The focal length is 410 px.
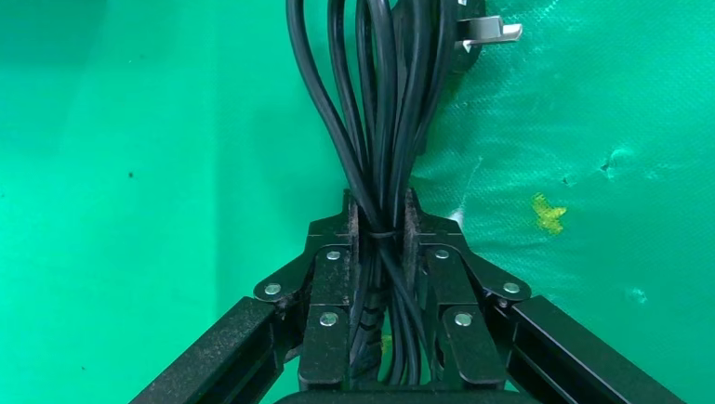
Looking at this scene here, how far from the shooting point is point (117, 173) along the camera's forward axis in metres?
0.206

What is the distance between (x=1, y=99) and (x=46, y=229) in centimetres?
7.5

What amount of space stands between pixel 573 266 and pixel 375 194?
0.079m

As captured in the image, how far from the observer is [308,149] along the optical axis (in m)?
0.172

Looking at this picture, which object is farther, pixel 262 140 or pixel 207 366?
pixel 262 140

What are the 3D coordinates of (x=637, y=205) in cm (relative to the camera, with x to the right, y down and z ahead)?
(9.8, 0.1, 14.1)

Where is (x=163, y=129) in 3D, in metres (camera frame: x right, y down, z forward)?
(-0.093, -0.035, 0.192)

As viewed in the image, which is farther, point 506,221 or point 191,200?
point 191,200

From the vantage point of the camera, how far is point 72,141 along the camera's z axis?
0.211 metres

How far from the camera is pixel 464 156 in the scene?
0.154m

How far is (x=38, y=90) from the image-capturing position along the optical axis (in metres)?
0.210

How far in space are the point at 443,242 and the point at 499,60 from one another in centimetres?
6.9

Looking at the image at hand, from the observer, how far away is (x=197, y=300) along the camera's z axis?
0.209m

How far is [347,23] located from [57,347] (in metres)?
0.264

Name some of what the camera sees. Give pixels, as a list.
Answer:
- thick coiled black cord (381,103)

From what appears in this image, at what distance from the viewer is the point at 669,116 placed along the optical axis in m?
0.133

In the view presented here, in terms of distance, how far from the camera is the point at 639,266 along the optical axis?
0.478 feet

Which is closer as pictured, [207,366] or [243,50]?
[207,366]
